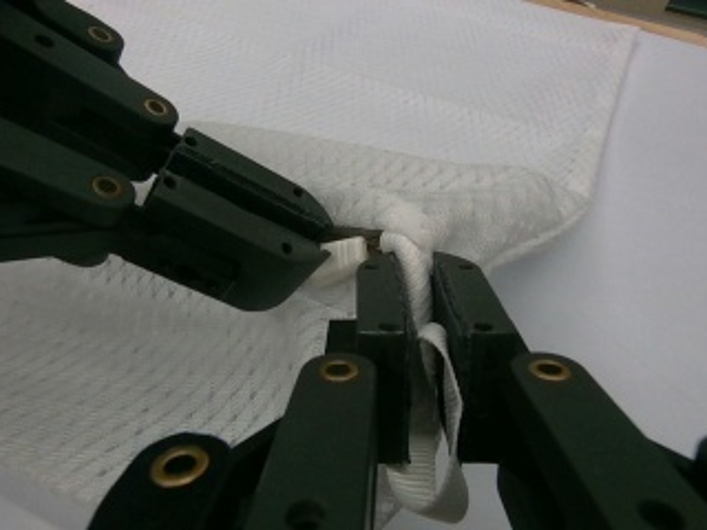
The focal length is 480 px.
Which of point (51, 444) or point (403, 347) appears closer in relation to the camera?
point (403, 347)

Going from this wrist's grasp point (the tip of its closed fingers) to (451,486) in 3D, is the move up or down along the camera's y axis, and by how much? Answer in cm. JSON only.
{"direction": "down", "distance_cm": 3.2}

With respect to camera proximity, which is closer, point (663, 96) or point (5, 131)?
point (5, 131)

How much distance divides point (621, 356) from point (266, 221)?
0.15m

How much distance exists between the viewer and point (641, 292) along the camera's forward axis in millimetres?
197

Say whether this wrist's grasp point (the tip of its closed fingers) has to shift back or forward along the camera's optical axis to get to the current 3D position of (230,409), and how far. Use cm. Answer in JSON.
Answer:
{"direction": "forward", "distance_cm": 4.4}

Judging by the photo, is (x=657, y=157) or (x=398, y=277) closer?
(x=398, y=277)

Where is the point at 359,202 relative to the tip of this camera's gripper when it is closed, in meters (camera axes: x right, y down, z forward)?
(-0.012, -0.021, 0.001)

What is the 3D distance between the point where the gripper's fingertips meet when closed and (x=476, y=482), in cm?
7.5

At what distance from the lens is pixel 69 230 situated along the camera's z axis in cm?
9.2

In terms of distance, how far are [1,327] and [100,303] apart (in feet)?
0.11

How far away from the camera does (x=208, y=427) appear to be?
5.93 inches

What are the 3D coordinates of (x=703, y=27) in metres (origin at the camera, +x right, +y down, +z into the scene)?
(0.894, -0.606, 1.179)

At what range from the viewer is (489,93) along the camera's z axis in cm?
29.6

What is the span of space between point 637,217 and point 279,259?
0.661ft

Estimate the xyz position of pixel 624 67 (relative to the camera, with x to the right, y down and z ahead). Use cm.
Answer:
(19.2, -14.0, 33.0)

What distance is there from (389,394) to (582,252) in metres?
0.17

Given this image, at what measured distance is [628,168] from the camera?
0.831 feet

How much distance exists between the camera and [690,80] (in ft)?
1.07

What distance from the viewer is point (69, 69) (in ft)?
0.34

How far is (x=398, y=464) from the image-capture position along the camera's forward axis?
0.267 feet

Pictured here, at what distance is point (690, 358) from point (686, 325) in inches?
0.64

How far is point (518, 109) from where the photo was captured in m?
0.28

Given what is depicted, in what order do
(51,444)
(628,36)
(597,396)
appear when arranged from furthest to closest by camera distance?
(628,36) > (51,444) > (597,396)

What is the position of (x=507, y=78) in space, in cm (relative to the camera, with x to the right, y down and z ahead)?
(10.1, -12.3, 31.2)

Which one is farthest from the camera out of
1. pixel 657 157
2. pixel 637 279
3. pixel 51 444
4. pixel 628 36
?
pixel 628 36

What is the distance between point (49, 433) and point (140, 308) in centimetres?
4.9
